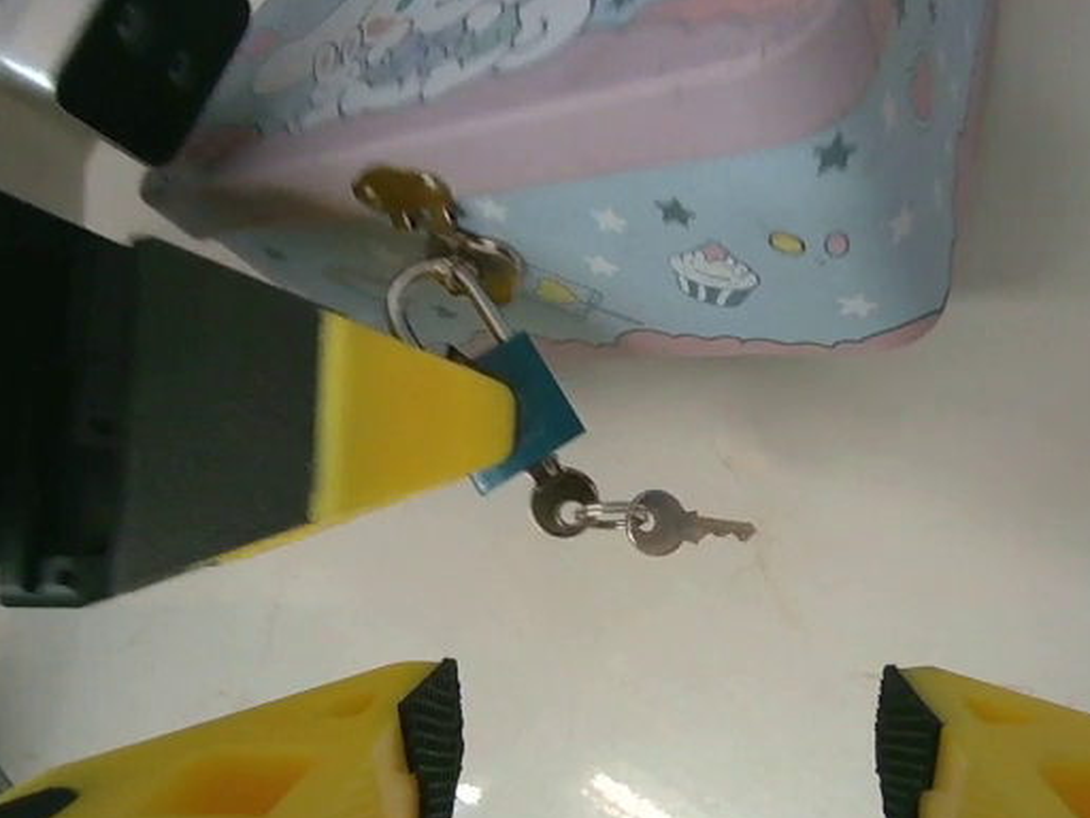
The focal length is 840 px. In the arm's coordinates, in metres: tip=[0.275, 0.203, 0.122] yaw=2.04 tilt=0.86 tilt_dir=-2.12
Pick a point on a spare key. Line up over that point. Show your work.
Spare key: at (695, 527)
Spot straight below the gripper: (927, 656)
Error right in the image ≈ -0.058 m
Error up in the image ≈ 0.032 m
Image right, in the arm's axes = (cos(yaw), sin(yaw)) = (cos(2.04), sin(2.04)) = (-0.452, 0.892)
Image up, in the arm's axes = (-sin(yaw), cos(yaw)) = (-0.892, -0.452)
Move = error right × image right + error up × image up = -0.058 × (-0.452, 0.892) + 0.032 × (-0.892, -0.452) = (-0.002, -0.066) m
Target = tip + move = (0.275, 0.203) + (-0.002, -0.066) = (0.273, 0.137) m
Length of the move = √((-0.002)² + (-0.066)²) = 0.066 m
Lined up to begin with (within 0.02 m)? 0.066 ≥ 0.02, so no
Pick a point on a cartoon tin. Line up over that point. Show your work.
Cartoon tin: at (684, 150)
Spot straight below the gripper: (927, 656)
Error right in the image ≈ -0.004 m
Error up in the image ≈ 0.076 m
Image right, in the arm's axes = (cos(yaw), sin(yaw)) = (cos(2.04), sin(2.04)) = (-0.452, 0.892)
Image up, in the arm's axes = (-sin(yaw), cos(yaw)) = (-0.892, -0.452)
Move = error right × image right + error up × image up = -0.004 × (-0.452, 0.892) + 0.076 × (-0.892, -0.452) = (-0.066, -0.038) m
Target = tip + move = (0.275, 0.203) + (-0.066, -0.038) = (0.209, 0.165) m
Length of the move = √((-0.066)² + (-0.038)²) = 0.076 m
Lined up to begin with (within 0.02 m)? 0.076 ≥ 0.02, so no
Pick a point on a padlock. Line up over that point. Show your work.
Padlock: at (531, 412)
Spot straight below the gripper: (927, 656)
Error right in the image ≈ -0.054 m
Error up in the image ≈ 0.048 m
Image right, in the arm's axes = (cos(yaw), sin(yaw)) = (cos(2.04), sin(2.04)) = (-0.452, 0.892)
Image up, in the arm's axes = (-sin(yaw), cos(yaw)) = (-0.892, -0.452)
Move = error right × image right + error up × image up = -0.054 × (-0.452, 0.892) + 0.048 × (-0.892, -0.452) = (-0.018, -0.070) m
Target = tip + move = (0.275, 0.203) + (-0.018, -0.070) = (0.257, 0.133) m
Length of the move = √((-0.018)² + (-0.070)²) = 0.072 m
Lined up to begin with (within 0.02 m)? 0.072 ≥ 0.02, so no
